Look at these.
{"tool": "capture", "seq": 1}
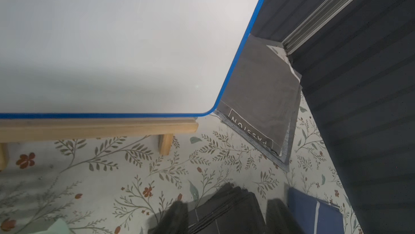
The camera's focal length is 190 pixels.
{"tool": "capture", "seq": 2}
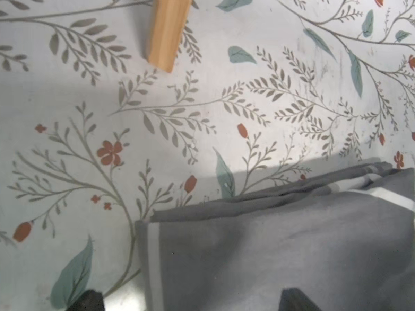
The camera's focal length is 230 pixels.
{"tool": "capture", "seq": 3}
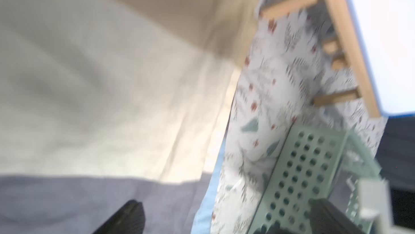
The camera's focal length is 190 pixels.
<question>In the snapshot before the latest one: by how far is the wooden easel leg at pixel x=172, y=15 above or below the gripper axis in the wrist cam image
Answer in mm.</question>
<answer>Offset is 99 mm up.</answer>
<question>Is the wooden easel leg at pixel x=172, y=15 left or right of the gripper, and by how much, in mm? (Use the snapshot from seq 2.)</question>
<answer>Maybe 7 mm left.</answer>
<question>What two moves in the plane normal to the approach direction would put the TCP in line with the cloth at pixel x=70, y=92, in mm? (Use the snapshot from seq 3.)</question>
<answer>Roughly 110 mm left and 32 mm up.</answer>
